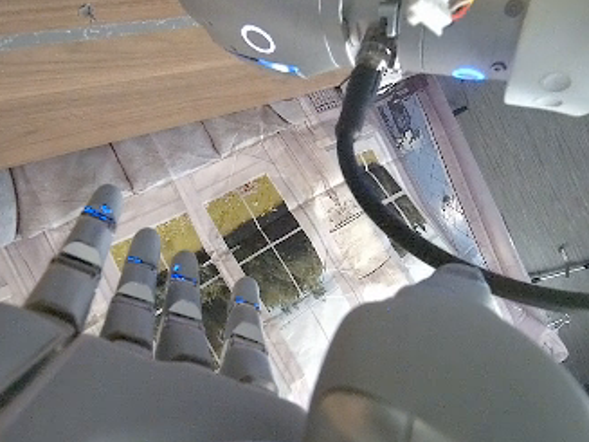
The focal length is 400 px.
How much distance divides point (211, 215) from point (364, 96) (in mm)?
583

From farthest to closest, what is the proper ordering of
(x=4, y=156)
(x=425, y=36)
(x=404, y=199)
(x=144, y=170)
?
(x=404, y=199) > (x=144, y=170) > (x=4, y=156) > (x=425, y=36)

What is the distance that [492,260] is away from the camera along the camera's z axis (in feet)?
3.883

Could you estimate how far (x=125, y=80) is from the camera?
0.538 m

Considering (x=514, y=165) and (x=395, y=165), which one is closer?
(x=395, y=165)

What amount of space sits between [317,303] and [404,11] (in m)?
0.610

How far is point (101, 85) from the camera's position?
0.520 m

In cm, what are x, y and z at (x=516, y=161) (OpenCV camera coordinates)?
(102.1, -24.2, 208.9)

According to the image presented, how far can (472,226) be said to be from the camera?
118.2 cm

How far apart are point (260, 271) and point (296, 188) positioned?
19.0cm

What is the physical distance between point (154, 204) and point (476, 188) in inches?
35.73

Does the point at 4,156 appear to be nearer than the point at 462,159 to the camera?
Yes

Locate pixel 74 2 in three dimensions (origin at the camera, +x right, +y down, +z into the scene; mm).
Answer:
(-215, -194, 388)

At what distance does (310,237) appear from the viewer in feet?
2.620

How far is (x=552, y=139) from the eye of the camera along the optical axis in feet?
6.488

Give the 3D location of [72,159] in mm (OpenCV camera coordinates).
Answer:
(-373, -94, 642)

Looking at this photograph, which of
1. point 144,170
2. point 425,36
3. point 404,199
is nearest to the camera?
point 425,36

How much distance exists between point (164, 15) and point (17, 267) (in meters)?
0.397

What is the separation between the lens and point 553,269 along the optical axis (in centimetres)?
207.3

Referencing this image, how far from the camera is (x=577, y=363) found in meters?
2.126

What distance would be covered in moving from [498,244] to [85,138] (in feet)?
3.539

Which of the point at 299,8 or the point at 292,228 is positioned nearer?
the point at 299,8

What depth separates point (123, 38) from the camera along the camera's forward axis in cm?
46.9
